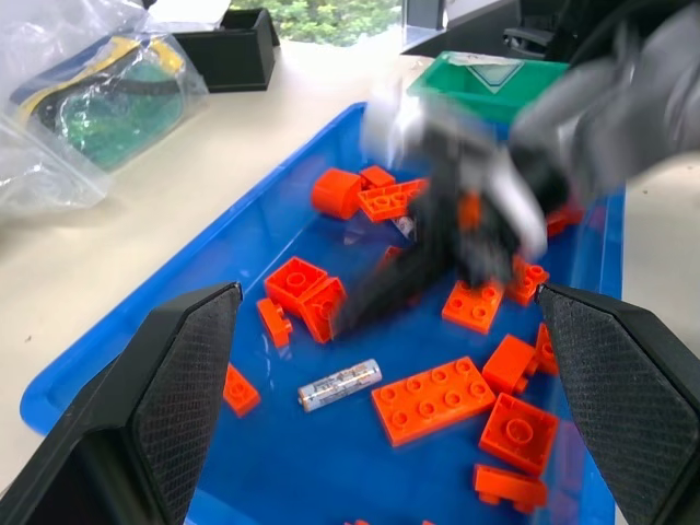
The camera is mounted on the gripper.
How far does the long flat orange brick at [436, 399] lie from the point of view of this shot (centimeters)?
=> roughly 22.3 centimeters
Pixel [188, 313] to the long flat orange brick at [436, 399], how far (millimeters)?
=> roughly 173 millimeters
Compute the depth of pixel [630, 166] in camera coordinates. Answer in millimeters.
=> roughly 202 millimeters
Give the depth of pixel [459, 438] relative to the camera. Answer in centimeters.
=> roughly 21.6 centimeters
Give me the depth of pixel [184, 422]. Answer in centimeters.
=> roughly 6.9 centimeters
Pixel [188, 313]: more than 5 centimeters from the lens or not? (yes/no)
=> yes
